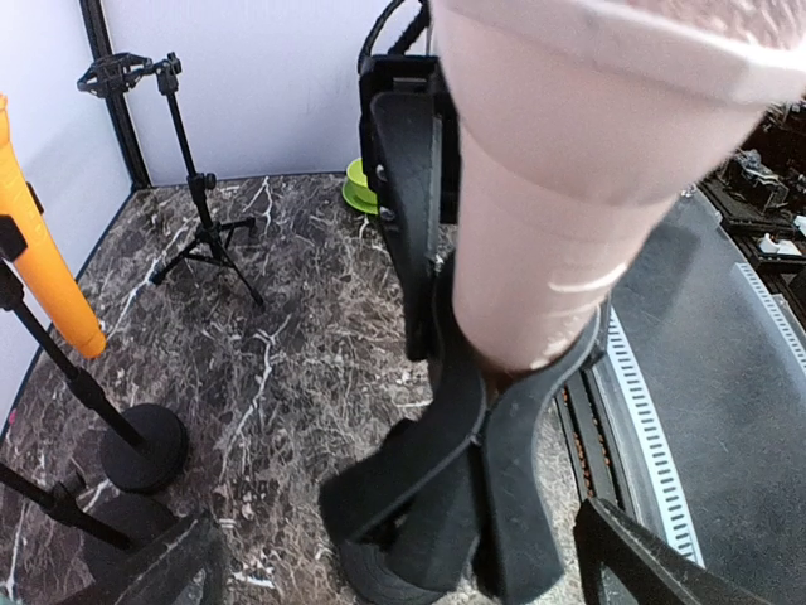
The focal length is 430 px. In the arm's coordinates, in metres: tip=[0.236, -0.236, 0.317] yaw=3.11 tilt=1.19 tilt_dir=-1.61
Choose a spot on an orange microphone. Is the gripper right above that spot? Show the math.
Orange microphone: pixel (40, 265)
Spot straight below the gripper: (403, 533)
Offset right in the picture ≈ -0.227 m
Offset up in the picture ≈ 0.140 m
Picture right, in the arm's axes = (cos(yaw), sin(yaw)) = (cos(3.11), sin(3.11)) = (-1.000, 0.032)
Picture up, in the arm's axes = (-sin(yaw), cos(yaw)) = (-0.032, -1.000)
Move = offset right × picture right + offset up × picture up = -0.227 × (-1.000, 0.032) + 0.140 × (-0.032, -1.000) = (0.223, -0.147) m
New position = tip + move = (0.236, -0.236) + (0.223, -0.147) = (0.459, -0.383) m
Distance to move = √(0.223² + (-0.147)²) = 0.267 m
Lined up (within 0.02 m)? 0.267 ≥ 0.02, so no
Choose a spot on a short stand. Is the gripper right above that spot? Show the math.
Short stand: pixel (144, 448)
Spot straight below the gripper: (403, 533)
Offset right in the picture ≈ -0.271 m
Offset up in the picture ≈ 0.140 m
Picture right, in the arm's axes = (cos(yaw), sin(yaw)) = (cos(3.11), sin(3.11)) = (-1.000, 0.032)
Picture up, in the arm's axes = (-sin(yaw), cos(yaw)) = (-0.032, -1.000)
Move = offset right × picture right + offset up × picture up = -0.271 × (-1.000, 0.032) + 0.140 × (-0.032, -1.000) = (0.267, -0.149) m
New position = tip + move = (0.236, -0.236) + (0.267, -0.149) = (0.503, -0.385) m
Distance to move = √(0.267² + (-0.149)²) = 0.306 m
Lined up (within 0.02 m)? 0.306 ≥ 0.02, so no
